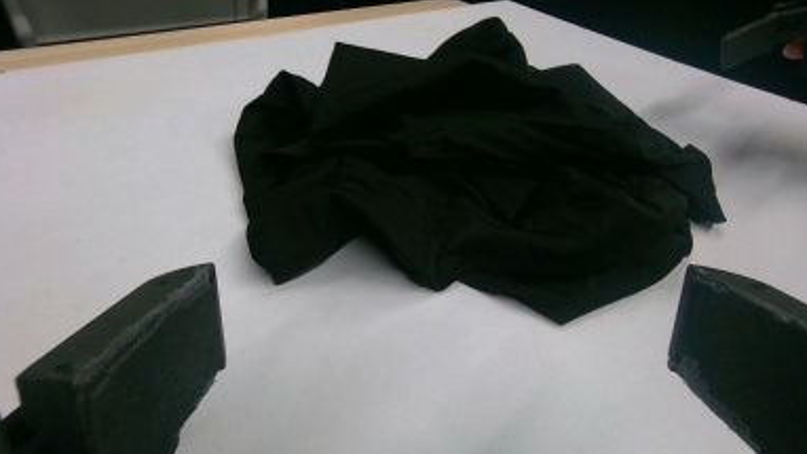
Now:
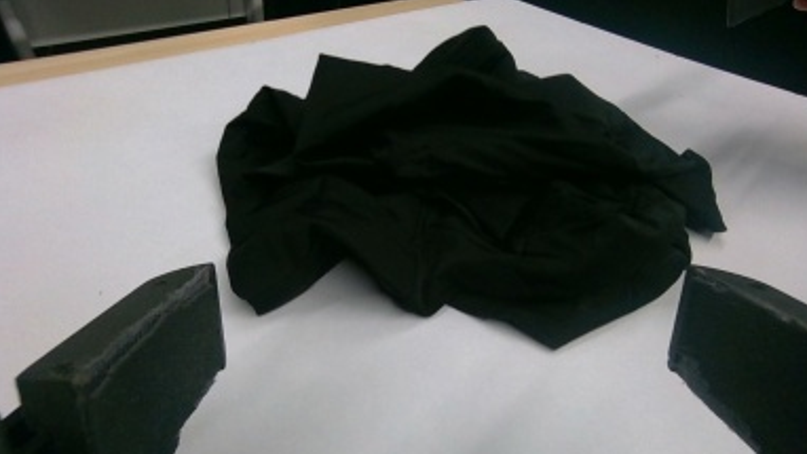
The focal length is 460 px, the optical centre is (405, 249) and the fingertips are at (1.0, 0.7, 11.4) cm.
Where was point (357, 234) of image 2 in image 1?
[375, 206]
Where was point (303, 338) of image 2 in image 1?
[318, 309]
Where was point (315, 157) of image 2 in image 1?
[332, 138]
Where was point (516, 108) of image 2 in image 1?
[527, 95]
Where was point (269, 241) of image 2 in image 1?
[289, 212]
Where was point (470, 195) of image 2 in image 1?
[481, 177]
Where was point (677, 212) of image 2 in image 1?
[679, 200]
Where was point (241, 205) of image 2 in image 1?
[258, 183]
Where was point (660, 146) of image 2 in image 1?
[663, 139]
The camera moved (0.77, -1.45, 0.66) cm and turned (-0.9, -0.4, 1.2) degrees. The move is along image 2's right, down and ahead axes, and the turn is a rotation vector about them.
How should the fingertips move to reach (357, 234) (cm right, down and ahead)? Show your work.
In image 1: (375, 206)
Lens distortion: small
Without the rotation = (375, 206) rotated by (0.9, 0.4, -1.2) degrees = (377, 199)
Disparity in y = 199 - 234 = -35 px
Pixels from centre = 199 - 249 = -50 px
Depth = (focal length * move down - pixels from centre * move ahead) / disparity = (460 * (-1.45) - (-50) * 0.66) / (-35) = (-667 - (-33)) / (-35) = -634 / (-35) = 18.1 cm
Right of the camera = (x - centre x) * depth / focal length = (357 - 405) * 18.1 / 460 = -1.9 cm
Down from the camera = (y - centre y) * depth / focal length = (234 - 249) * 18.1 / 460 = -0.6 cm
From the fingertips = (right, down, depth) - fingertips = (-1.9, -0.6, 18.1) - (1.0, 0.7, 11.4) = (-2.9, -1.3, 6.7) cm
Would closing now pinch that exact spot? no
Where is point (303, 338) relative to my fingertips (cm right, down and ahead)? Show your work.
In image 1: (318, 309)
Lens distortion: small
Without the rotation = (318, 309) rotated by (0.9, 0.4, -1.2) degrees = (323, 303)
Disparity in y = 303 - 338 = -35 px
Pixels from centre = 303 - 249 = 54 px
Depth = (focal length * move down - pixels from centre * move ahead) / disparity = (460 * (-1.45) - 54 * 0.66) / (-35) = (-667 - 35.64) / (-35) = -702.64 / (-35) = 20.1 cm
Right of the camera = (x - centre x) * depth / focal length = (303 - 405) * 20.1 / 460 = -4.5 cm
Down from the camera = (y - centre y) * depth / focal length = (338 - 249) * 20.1 / 460 = 3.9 cm
From the fingertips = (right, down, depth) - fingertips = (-4.5, 3.9, 20.1) - (1.0, 0.7, 11.4) = (-5.5, 3.2, 8.7) cm
Would closing now pinch that exact spot? no
